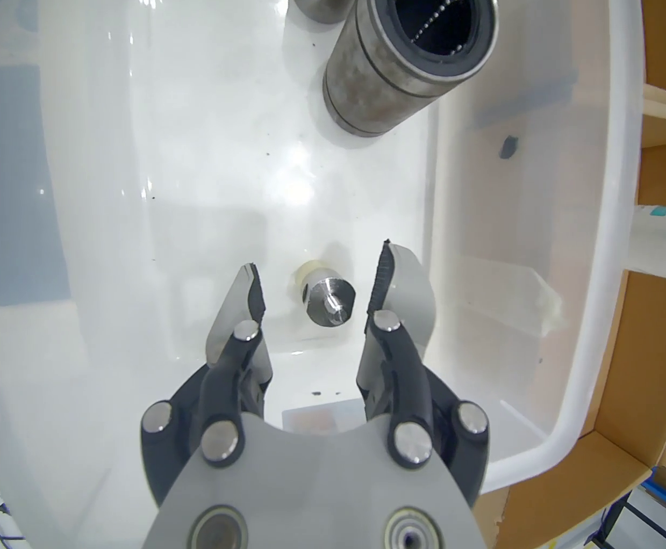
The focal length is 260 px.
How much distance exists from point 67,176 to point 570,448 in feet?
0.866

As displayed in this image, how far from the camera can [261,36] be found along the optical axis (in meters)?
0.125

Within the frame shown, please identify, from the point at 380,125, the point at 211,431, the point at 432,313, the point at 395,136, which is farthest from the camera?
the point at 395,136

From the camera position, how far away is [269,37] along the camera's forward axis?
125 mm

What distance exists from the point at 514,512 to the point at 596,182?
0.366 m

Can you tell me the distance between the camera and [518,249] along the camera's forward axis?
11.4cm

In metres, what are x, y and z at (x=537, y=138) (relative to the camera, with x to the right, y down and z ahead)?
(0.084, -0.056, 0.099)

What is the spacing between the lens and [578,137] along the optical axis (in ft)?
0.276

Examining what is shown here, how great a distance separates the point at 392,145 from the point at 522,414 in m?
0.159

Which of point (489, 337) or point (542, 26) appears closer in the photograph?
point (542, 26)

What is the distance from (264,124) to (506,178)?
126 millimetres

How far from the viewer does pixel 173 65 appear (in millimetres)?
118

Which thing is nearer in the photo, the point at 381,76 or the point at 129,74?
the point at 381,76

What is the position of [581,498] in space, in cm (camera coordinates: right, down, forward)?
(23.5, 21.3, 22.1)

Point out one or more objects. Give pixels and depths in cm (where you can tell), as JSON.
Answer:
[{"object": "linear bearing", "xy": [407, 60], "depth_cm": 7.9}, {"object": "clear bin", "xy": [610, 205]}]

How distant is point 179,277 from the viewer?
14.5cm

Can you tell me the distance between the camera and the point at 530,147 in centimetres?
10.3

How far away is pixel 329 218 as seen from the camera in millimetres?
158
